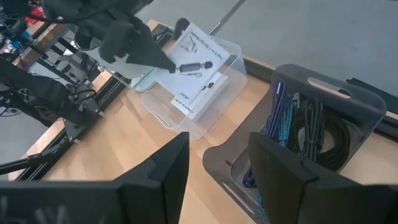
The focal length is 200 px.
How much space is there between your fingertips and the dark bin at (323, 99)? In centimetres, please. 24.2
